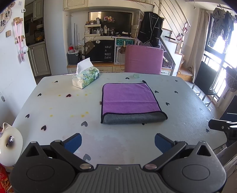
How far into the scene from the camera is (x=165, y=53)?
204.2cm

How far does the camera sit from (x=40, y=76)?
2.147 m

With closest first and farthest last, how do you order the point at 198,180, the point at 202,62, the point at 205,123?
the point at 198,180
the point at 205,123
the point at 202,62

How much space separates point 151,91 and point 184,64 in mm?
2940

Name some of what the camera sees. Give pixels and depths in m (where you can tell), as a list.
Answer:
- white table [59, 106]: 0.508 m
- small glass coaster [136, 75]
- purple towel [129, 98]: 0.580 m
- pink chair [143, 59]: 1.901 m
- tissue box [85, 77]: 0.612 m

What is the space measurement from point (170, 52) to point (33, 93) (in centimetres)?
252.7

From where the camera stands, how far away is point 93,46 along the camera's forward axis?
6.425 feet

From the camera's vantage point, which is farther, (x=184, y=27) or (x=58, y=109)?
(x=184, y=27)

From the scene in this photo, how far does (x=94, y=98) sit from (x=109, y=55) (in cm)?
184.9

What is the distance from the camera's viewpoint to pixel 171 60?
7.074ft

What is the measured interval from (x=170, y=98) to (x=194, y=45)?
2928mm

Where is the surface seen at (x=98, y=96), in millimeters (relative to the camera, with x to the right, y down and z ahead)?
(-104, -62, 585)

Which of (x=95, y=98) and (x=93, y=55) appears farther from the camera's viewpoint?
(x=93, y=55)

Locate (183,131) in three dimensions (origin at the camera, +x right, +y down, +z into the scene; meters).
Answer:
(0.308, 0.108, 0.443)

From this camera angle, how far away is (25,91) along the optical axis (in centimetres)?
91.4

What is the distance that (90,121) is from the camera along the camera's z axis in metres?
0.458

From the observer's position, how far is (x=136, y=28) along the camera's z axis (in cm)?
169.0

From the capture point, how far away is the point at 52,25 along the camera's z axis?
4.576 feet
